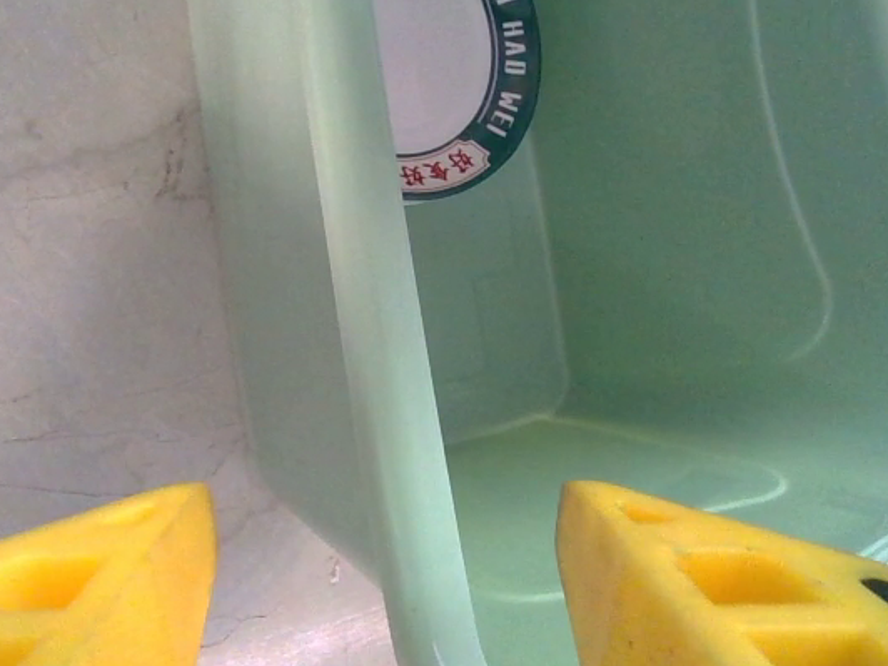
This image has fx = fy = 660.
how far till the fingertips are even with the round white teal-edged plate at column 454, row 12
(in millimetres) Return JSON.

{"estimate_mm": 306}

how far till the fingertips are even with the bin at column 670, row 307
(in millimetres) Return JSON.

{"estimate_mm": 222}

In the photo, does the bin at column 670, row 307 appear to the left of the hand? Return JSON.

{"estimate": false}

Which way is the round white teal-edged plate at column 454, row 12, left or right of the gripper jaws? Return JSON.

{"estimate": "right"}

